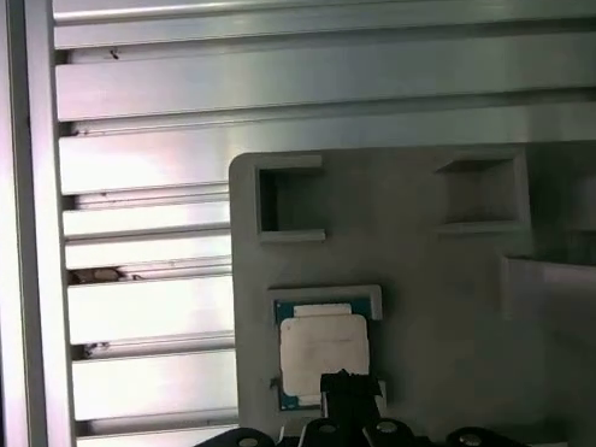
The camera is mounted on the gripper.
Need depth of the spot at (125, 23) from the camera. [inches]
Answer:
10.2 inches
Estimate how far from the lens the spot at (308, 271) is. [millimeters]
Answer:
249 millimeters
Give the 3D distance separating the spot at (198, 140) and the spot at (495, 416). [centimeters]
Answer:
21.5 centimeters
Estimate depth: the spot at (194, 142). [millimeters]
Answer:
257 millimeters
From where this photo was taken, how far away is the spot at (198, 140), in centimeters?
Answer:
25.7 centimeters
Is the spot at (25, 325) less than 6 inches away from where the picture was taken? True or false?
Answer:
false
